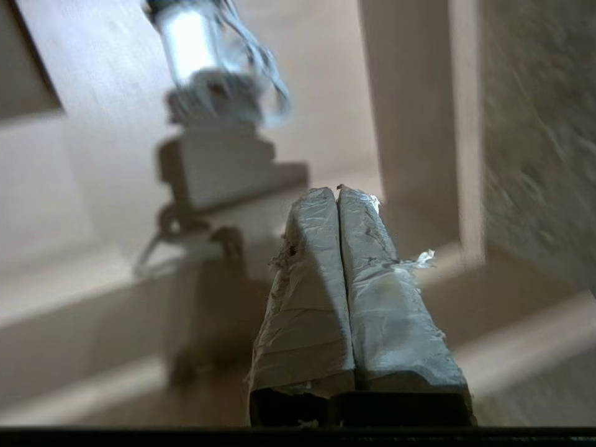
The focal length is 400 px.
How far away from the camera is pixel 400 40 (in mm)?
271

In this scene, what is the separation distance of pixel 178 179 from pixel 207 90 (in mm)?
75

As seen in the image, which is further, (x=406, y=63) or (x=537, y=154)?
(x=537, y=154)

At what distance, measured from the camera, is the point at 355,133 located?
1.151ft

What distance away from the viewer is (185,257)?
35.3 centimetres

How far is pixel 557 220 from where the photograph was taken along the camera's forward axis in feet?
1.142

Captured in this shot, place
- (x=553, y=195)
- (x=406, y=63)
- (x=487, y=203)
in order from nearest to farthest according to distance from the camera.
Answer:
(x=406, y=63)
(x=553, y=195)
(x=487, y=203)

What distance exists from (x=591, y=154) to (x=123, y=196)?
364 millimetres

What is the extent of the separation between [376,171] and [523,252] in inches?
7.03

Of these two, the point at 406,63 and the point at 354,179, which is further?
the point at 354,179

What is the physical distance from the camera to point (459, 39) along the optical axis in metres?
0.225

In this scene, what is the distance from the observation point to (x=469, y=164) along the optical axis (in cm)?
26.4

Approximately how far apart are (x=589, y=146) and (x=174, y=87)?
0.318 meters

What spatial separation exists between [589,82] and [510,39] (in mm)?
80

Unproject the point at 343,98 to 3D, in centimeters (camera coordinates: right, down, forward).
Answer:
(3.8, -10.6, 33.7)

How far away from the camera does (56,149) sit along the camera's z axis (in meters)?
0.290

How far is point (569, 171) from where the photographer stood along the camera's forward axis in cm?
32.0

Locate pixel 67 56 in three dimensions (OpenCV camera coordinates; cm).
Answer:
(-15.9, -11.6, 27.3)

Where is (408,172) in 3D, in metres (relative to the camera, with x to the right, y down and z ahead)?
(0.090, -0.042, 0.324)

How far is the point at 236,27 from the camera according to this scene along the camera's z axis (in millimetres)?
290

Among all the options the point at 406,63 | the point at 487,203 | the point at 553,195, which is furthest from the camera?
the point at 487,203

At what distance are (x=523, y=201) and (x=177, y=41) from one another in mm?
336
